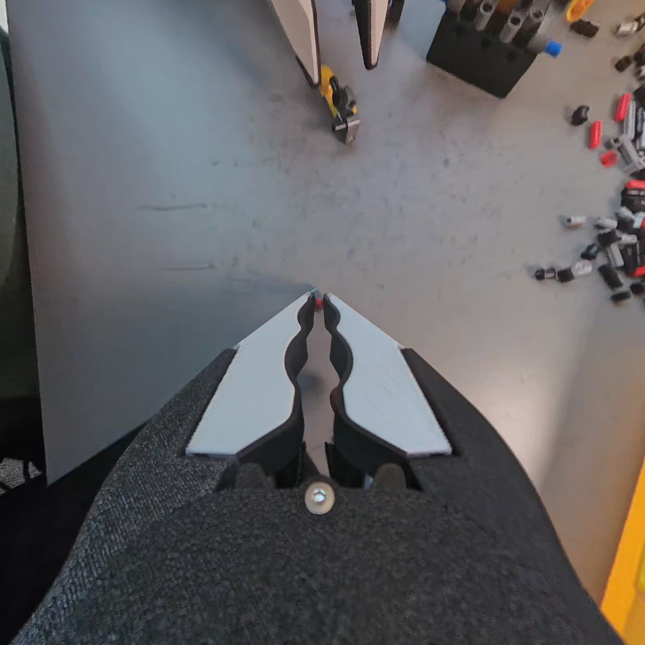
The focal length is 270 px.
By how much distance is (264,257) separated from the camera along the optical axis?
6.46 inches

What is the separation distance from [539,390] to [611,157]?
0.15m

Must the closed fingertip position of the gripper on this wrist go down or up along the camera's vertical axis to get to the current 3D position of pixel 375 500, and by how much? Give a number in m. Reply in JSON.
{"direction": "down", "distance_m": 0.048}

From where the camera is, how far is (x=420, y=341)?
0.16 meters

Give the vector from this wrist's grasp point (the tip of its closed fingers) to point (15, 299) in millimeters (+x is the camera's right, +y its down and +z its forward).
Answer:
(-176, 1, 2)

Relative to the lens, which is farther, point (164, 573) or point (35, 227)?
point (35, 227)

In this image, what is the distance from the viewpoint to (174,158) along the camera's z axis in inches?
6.51

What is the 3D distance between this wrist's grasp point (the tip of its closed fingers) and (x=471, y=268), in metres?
0.10

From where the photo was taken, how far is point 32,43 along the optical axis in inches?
6.54

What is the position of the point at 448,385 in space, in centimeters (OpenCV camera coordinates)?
(3.8, 1.9, 8.1)

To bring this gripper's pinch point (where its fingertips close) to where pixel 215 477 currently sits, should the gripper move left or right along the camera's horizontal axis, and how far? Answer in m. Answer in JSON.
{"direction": "left", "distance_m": 0.023}

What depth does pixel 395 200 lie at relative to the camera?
0.17m

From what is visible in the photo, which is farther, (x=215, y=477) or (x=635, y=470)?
(x=635, y=470)

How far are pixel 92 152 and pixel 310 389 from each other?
195 mm

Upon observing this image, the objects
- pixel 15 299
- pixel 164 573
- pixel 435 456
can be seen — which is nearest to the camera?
pixel 164 573

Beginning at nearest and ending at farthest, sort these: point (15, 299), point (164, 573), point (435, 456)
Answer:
point (164, 573)
point (435, 456)
point (15, 299)

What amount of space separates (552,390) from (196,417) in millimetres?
196

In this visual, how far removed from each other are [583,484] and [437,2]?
1.032 ft

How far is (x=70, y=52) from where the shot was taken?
0.547ft

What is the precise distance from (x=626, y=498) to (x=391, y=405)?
7.88 inches

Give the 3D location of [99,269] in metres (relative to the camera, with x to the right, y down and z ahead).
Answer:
(-0.132, -0.032, 0.161)

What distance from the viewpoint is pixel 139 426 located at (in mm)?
153

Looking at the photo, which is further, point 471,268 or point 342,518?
point 471,268

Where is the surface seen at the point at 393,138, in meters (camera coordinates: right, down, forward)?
(0.045, -0.116, 0.170)

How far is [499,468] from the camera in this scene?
0.198ft

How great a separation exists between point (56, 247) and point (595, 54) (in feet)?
1.18

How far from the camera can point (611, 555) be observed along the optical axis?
159mm
